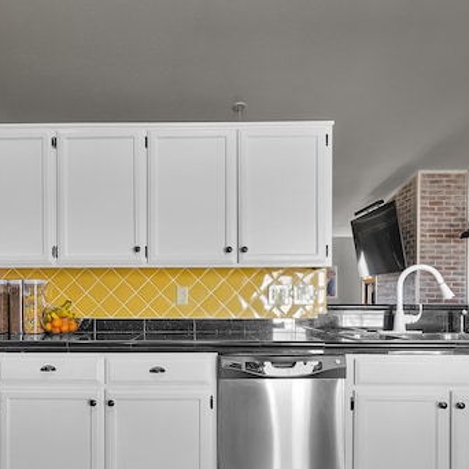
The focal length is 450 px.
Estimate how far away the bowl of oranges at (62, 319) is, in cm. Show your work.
Opposite edges: (42, 320), (78, 320)
Actual size ≈ 21.1 cm
Apparent size = 78 − 42 = 36 px
Depth = focal length × actual size / apparent size = 450 × 21.1 / 36 = 263.8 cm
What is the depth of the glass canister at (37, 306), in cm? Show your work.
Opposite edges: (37, 279), (37, 334)
Actual size ≈ 32.9 cm
Apparent size = 334 − 279 = 55 px
Depth = focal length × actual size / apparent size = 450 × 32.9 / 55 = 269.2 cm
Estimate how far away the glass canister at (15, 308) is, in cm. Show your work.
Opposite edges: (14, 280), (16, 336)
Actual size ≈ 34.3 cm
Apparent size = √((16 − 14)² + (336 − 280)²) = 56 px
Depth = focal length × actual size / apparent size = 450 × 34.3 / 56 = 275.6 cm
